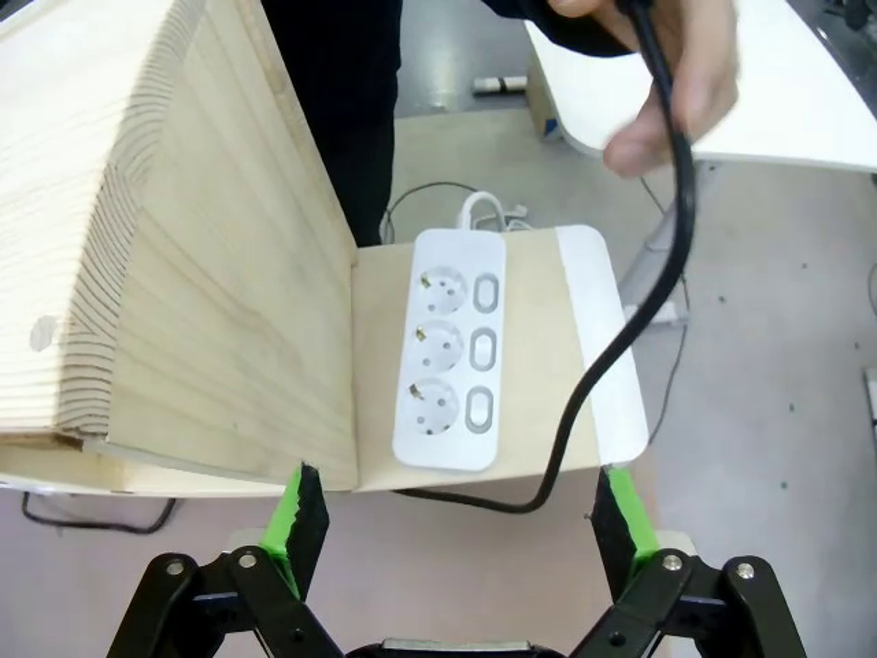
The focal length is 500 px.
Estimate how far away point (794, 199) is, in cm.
149.3
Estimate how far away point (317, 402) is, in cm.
26.8
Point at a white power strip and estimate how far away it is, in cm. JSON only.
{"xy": [446, 428], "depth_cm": 32.0}
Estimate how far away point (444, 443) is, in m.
0.316
